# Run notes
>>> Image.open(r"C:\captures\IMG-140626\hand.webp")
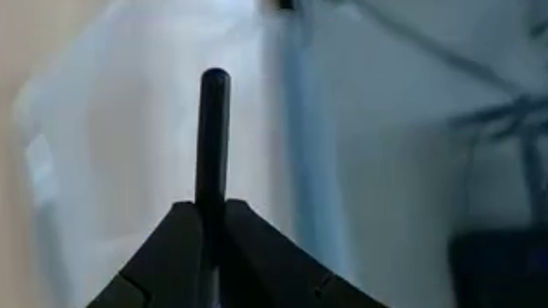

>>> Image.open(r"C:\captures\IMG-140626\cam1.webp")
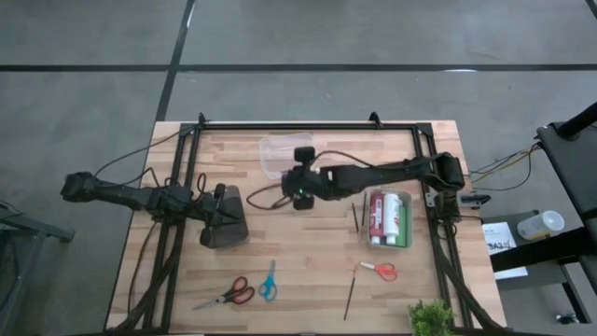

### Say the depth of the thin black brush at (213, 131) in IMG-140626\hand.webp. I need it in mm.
About 106 mm

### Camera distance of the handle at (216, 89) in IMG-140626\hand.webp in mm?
About 110 mm

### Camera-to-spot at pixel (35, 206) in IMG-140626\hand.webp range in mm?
About 251 mm

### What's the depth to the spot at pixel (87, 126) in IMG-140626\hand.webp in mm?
About 282 mm

